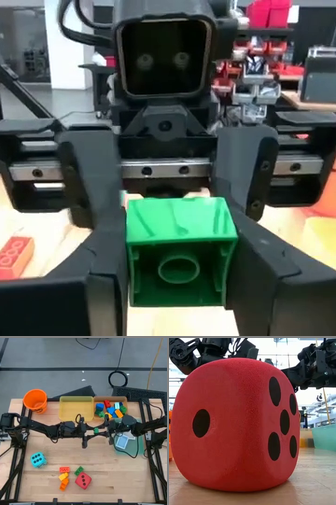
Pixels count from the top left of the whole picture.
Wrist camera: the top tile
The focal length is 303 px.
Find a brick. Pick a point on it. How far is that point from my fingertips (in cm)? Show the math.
Where the fingertips would meet: pixel (174, 220), depth ≈ 10.9 cm
Brick: pixel (132, 271), depth ≈ 8.9 cm
Ahead = object depth - fingertip depth = 8.9 - 10.9 = -2.0 cm
Right of the fingertips ≈ -1.4 cm
Down from the fingertips ≈ 1.2 cm
Distance = √(ahead² + right² + down²) = √((-2.0)² + (-1.4)² + 1.2²) = 2.7 cm
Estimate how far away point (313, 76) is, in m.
1.955
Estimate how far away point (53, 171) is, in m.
0.165
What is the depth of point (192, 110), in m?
0.175
